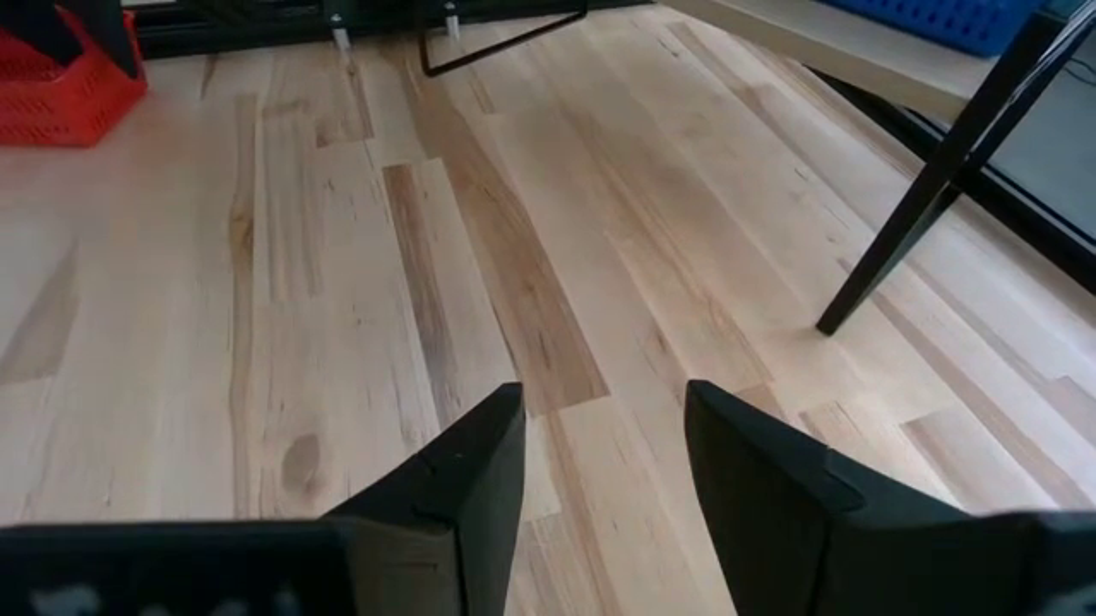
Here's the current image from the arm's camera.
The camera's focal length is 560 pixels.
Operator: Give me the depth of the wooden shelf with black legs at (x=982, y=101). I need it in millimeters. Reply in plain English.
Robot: The depth of the wooden shelf with black legs at (x=982, y=101) is 204 millimeters.
